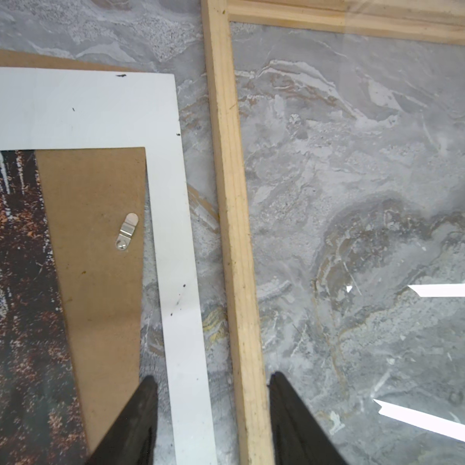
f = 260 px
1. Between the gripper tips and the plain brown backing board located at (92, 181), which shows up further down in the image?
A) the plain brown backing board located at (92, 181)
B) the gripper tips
B
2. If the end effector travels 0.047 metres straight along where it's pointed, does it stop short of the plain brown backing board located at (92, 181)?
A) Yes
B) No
A
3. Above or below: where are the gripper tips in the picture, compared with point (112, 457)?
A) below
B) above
B
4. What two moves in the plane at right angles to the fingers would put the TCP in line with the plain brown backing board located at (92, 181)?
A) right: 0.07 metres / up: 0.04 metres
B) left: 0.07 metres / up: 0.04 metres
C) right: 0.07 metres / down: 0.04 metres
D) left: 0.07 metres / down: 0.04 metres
B
